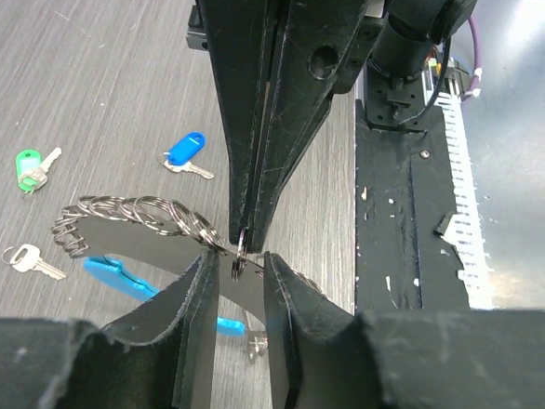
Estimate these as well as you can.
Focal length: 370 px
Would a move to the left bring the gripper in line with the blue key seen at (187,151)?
Yes

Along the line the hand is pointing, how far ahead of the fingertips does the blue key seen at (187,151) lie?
Around 21.3 cm

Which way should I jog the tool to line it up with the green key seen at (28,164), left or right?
Left

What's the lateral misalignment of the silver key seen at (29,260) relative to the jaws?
Left by 19.3 cm

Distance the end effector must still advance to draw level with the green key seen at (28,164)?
Around 19.1 cm

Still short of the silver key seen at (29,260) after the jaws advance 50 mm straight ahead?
Yes

